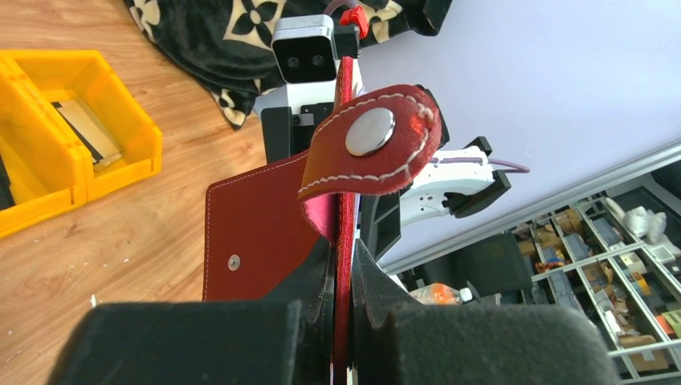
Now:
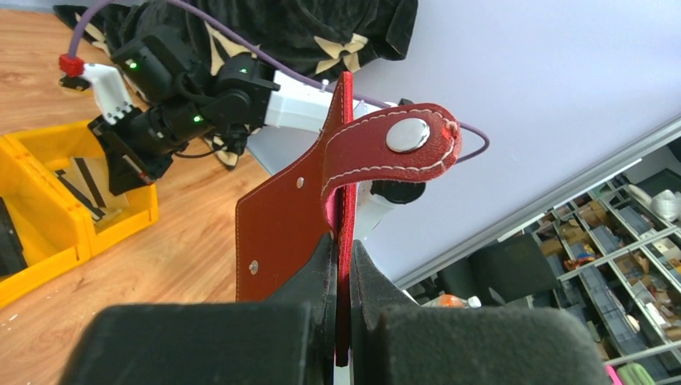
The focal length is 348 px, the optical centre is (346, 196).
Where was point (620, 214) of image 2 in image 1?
[593, 224]
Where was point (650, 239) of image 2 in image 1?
[617, 251]
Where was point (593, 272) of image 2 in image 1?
[561, 276]
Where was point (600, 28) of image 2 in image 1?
[640, 31]
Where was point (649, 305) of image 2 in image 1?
[608, 312]
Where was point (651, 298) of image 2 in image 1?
[611, 307]
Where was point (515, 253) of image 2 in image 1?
[492, 251]
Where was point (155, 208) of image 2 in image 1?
[159, 158]
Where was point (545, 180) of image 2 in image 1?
[555, 180]
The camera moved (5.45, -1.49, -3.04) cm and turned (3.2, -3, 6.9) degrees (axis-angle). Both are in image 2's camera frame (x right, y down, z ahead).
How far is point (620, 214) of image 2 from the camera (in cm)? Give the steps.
Same point in image 1: (593, 224)
Lens distortion: small
Without the rotation = (593, 224) rotated by (-3.2, 3, -6.9) degrees = (625, 213)
Shift in x = 625 - 620 = 5 px, too small to triangulate
Depth ≈ 501.8 cm
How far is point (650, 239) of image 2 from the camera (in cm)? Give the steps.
Same point in image 1: (617, 251)
Lens distortion: small
Without the rotation = (617, 251) rotated by (-3.2, 3, -6.9) degrees = (656, 238)
Shift in x = 656 - 650 = 6 px, too small to triangulate
Depth ≈ 423.1 cm
